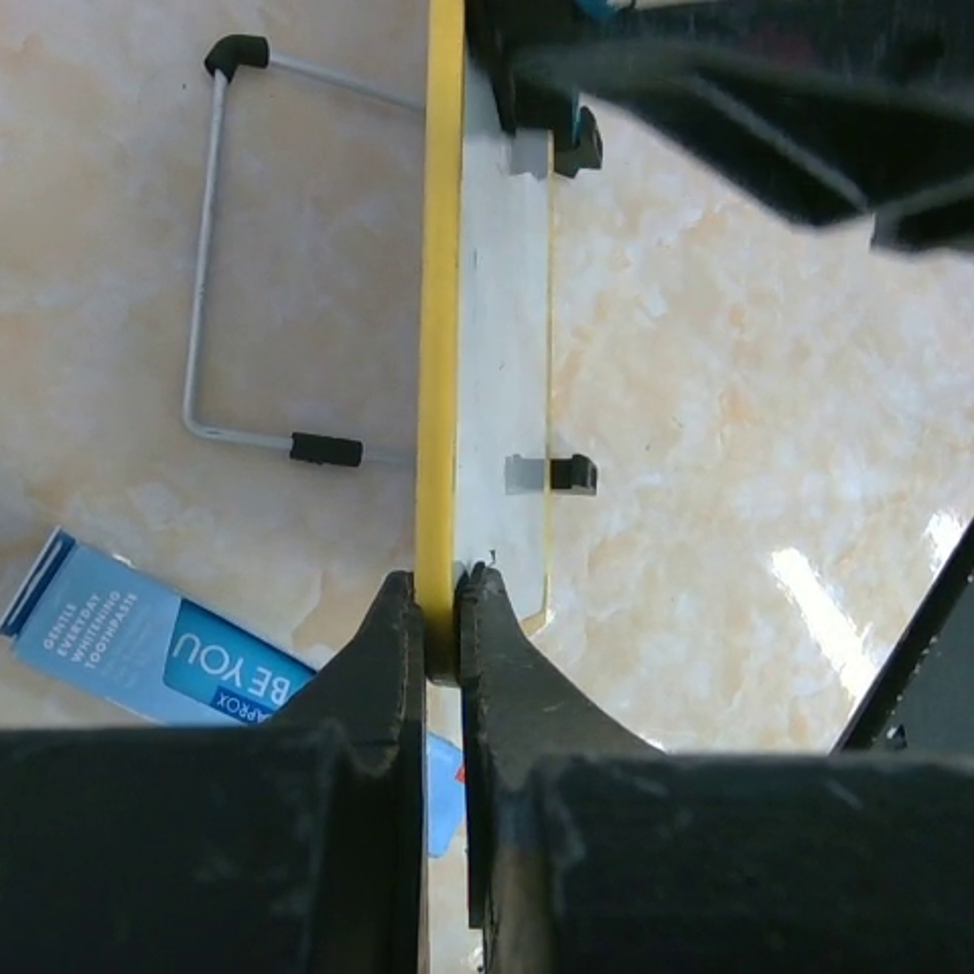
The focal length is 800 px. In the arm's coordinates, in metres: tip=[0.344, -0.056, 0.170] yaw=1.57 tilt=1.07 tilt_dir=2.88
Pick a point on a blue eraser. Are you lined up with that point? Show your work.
Blue eraser: pixel (90, 619)
Going straight down, the gripper lands at: (272, 593)
Gap right in the picture: about -0.061 m
Gap up in the picture: about -0.008 m
Picture right, in the arm's axes = (cos(yaw), sin(yaw)) = (cos(1.57), sin(1.57)) = (0.001, 1.000)
Picture up, in the arm's axes = (-sin(yaw), cos(yaw)) = (-1.000, 0.001)
Move = gap right * picture right + gap up * picture up = -0.061 * (0.001, 1.000) + (-0.008) * (-1.000, 0.001) = (0.008, -0.061) m
New position = tip + move = (0.344, -0.056) + (0.008, -0.061) = (0.352, -0.117) m
Length of the move = sqrt(0.008^2 + (-0.061)^2) = 0.062 m
Lined up (within 0.02 m)? 0.062 >= 0.02, so no
